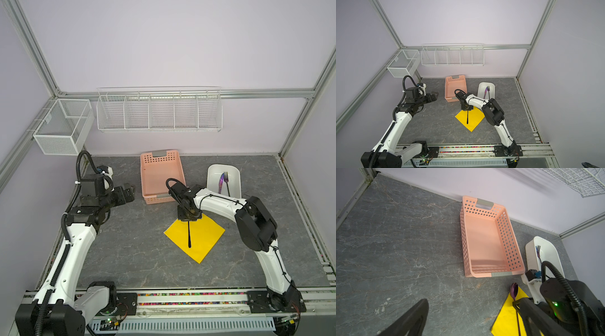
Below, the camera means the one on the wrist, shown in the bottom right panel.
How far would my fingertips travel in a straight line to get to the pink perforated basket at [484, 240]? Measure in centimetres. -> ~34.2 cm.
